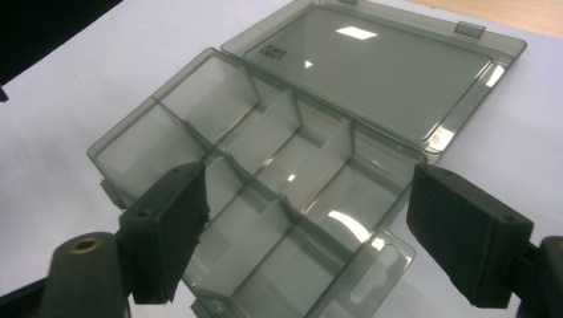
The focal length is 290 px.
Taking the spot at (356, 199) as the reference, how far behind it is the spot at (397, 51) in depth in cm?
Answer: 5.7 centimeters.
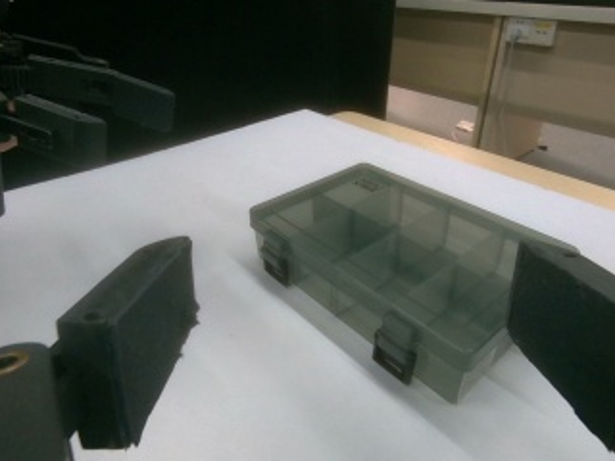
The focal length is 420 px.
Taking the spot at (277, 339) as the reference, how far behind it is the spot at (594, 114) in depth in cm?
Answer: 127.9 centimeters.
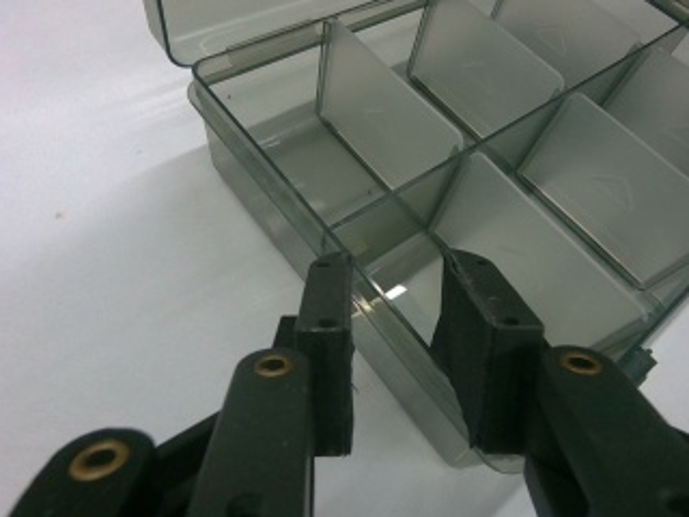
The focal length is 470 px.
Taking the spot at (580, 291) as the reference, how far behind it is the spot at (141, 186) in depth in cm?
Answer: 3.9 centimeters.
